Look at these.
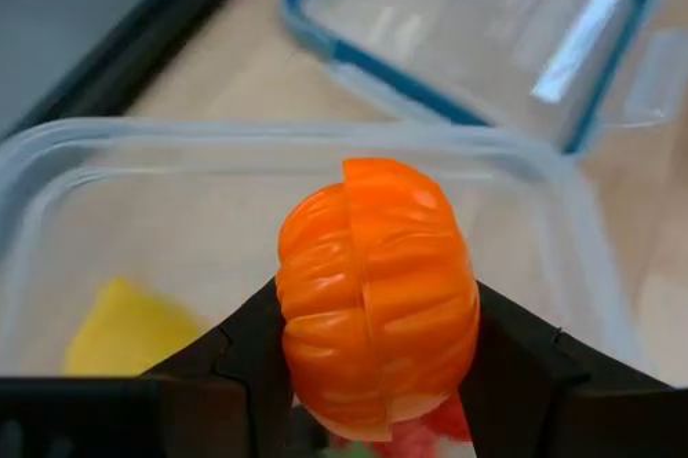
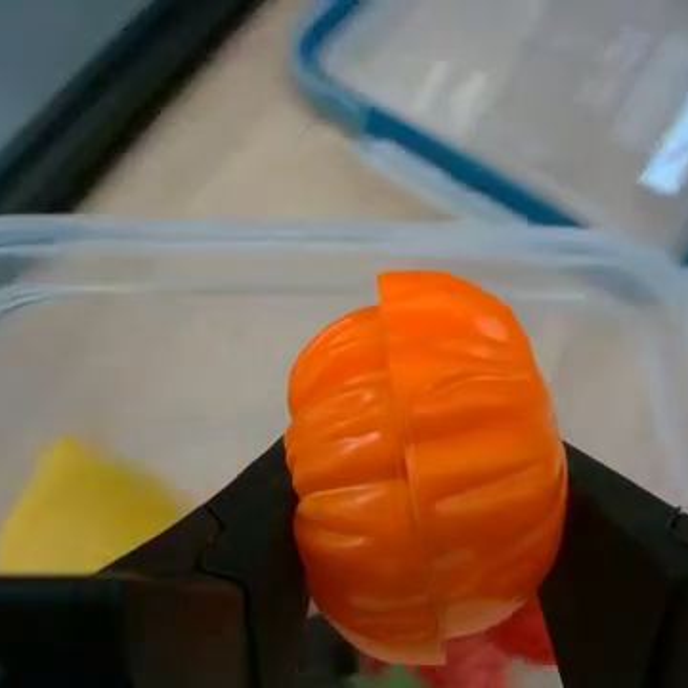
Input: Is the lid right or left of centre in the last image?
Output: right
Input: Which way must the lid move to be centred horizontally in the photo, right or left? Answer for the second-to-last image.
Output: left
